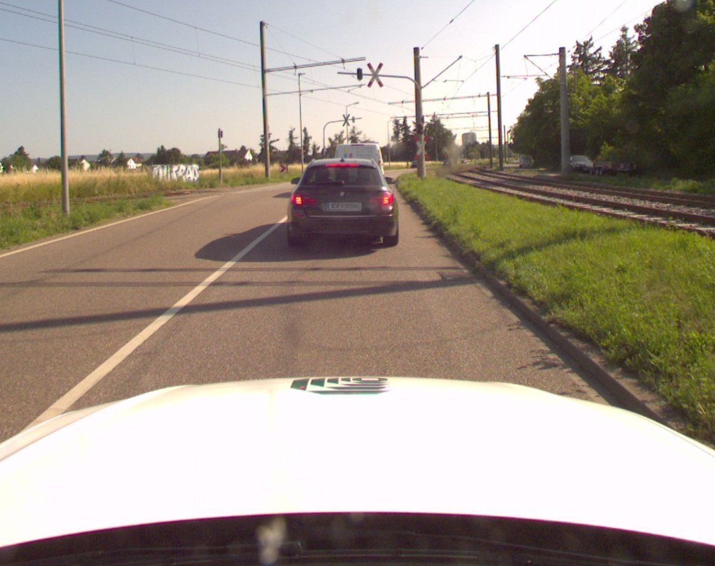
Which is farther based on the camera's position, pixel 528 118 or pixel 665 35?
pixel 528 118

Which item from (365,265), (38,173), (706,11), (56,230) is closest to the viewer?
(365,265)

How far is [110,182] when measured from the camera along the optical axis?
83.9ft

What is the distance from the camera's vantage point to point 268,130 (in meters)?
38.6

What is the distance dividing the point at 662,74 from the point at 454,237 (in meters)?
29.3

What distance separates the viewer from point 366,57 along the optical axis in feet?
93.2

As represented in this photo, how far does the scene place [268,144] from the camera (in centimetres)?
3875

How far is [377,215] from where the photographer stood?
916cm

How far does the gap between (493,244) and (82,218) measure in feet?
28.9

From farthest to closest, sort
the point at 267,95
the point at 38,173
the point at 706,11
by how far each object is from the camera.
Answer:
the point at 267,95 → the point at 706,11 → the point at 38,173

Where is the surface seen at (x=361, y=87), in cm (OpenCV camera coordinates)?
(20, -1190, 3524)

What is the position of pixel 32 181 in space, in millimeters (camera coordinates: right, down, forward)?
(-12812, -3867, 22422)

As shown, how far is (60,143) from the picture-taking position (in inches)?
506

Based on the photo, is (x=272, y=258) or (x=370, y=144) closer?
(x=272, y=258)

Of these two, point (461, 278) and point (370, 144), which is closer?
point (461, 278)

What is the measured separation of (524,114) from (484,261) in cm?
6197

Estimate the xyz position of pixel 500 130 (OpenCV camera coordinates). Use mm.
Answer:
(14192, -14936, 57901)

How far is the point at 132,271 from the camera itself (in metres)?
7.95

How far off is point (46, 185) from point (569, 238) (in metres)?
21.6

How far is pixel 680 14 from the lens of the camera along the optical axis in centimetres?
3318

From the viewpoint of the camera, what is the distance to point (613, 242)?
7239 millimetres

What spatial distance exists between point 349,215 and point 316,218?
0.51 m

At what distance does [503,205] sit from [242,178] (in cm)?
2810
